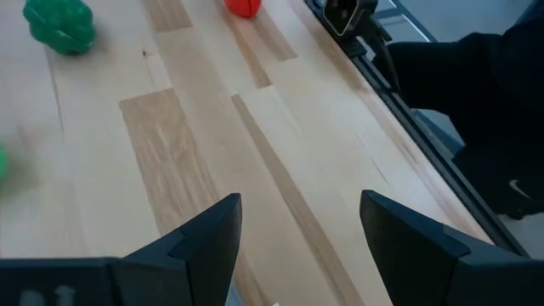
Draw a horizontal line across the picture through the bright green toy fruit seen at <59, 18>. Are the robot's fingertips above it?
no
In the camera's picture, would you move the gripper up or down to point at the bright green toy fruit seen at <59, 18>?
up
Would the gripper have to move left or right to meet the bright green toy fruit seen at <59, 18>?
left
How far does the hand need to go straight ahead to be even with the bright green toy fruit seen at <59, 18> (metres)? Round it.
0.15 metres
